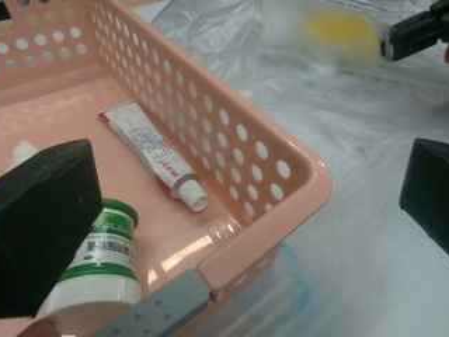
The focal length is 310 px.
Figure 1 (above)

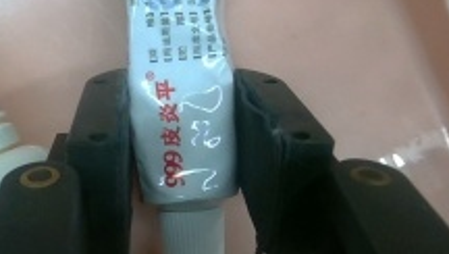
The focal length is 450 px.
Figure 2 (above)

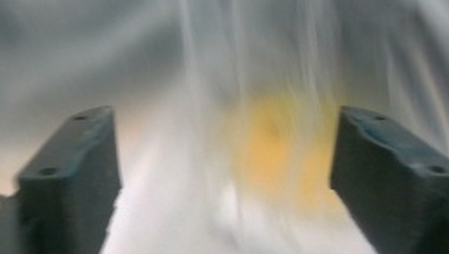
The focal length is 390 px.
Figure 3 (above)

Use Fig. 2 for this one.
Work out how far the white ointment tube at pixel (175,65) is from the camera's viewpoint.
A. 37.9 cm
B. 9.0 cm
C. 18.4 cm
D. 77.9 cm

B

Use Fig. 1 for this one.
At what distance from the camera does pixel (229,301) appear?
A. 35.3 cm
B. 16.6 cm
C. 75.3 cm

B

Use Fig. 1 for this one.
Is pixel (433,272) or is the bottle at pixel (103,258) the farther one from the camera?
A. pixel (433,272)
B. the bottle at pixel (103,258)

A

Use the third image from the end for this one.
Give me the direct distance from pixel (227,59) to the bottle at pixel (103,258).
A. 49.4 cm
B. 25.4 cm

B

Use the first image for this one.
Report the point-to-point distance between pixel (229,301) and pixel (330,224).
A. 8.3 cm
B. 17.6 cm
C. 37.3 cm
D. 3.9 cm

A

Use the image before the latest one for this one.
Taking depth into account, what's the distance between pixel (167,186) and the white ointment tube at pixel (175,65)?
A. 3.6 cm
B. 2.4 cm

B

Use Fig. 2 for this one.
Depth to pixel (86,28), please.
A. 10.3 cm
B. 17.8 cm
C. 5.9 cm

A

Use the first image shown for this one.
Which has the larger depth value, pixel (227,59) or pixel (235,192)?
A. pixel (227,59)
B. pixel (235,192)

A

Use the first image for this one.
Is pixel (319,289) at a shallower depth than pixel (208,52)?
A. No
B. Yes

B

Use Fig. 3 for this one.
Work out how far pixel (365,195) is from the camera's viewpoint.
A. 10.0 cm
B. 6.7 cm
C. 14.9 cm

A

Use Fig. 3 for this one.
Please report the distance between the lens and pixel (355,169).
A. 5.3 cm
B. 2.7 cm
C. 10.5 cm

C

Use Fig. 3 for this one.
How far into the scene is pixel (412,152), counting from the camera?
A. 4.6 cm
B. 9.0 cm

B

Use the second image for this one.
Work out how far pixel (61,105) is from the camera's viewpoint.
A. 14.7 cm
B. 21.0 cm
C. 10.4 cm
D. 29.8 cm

C

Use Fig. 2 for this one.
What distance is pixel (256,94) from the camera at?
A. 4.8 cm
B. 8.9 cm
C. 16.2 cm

B

